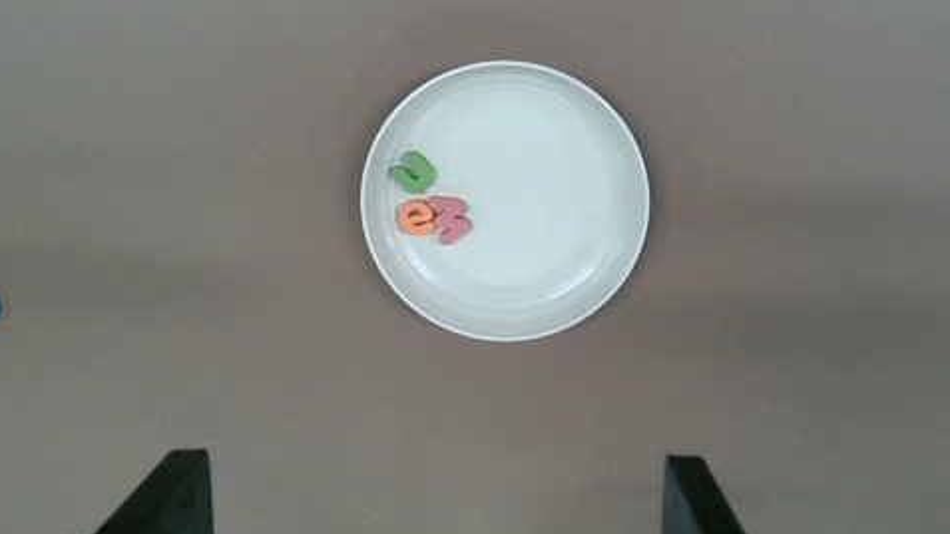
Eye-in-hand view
| TCP correction for the plate @ (x=540, y=160) | 4.6 centimeters to the right; 3.8 centimeters up |
| the plate @ (x=540, y=160) offset from the gripper tips along pointing direction | 38.4 centimeters |
